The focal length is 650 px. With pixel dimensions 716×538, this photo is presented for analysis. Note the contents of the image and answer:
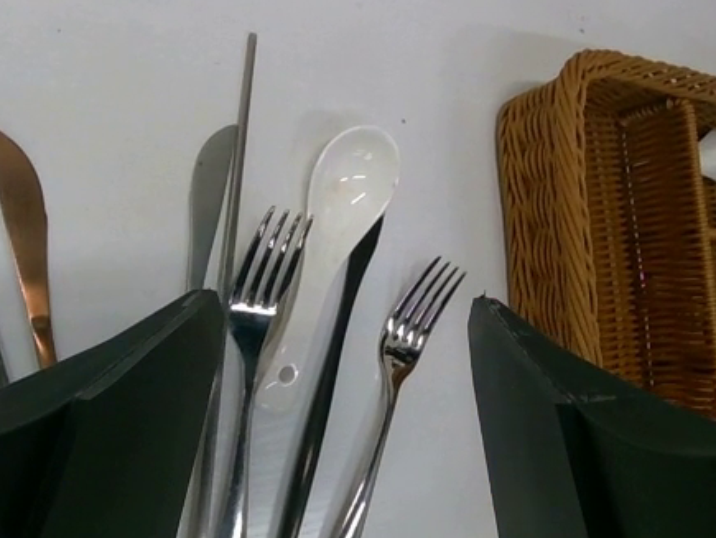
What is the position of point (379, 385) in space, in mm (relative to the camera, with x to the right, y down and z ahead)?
(11, 57, 320)

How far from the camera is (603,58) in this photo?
1.119 feet

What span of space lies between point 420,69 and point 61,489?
0.31m

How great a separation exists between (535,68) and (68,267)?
305mm

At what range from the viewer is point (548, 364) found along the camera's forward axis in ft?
0.33

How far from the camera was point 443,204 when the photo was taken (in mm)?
352

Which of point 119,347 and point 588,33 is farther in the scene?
point 588,33

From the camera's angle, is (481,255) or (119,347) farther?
(481,255)

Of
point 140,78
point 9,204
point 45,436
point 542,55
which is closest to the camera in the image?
point 45,436

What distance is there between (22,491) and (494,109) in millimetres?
354

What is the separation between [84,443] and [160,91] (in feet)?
0.70

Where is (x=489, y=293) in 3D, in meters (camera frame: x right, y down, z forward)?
(0.075, 0.014, 0.367)

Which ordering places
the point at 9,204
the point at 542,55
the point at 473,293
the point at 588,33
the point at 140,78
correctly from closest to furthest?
the point at 9,204
the point at 140,78
the point at 473,293
the point at 542,55
the point at 588,33

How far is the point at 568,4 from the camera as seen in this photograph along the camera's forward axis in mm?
433

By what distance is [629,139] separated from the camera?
0.43m

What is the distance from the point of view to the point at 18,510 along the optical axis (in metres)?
0.07

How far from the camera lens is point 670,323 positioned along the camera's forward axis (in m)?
0.41

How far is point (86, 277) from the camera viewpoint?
9.74 inches

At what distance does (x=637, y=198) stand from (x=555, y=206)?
0.13 m

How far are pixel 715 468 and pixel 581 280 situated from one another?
0.28 m

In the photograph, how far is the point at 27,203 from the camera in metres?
0.24

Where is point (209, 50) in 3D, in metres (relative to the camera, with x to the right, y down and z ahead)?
(-0.066, -0.097, 0.282)

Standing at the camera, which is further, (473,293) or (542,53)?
(542,53)
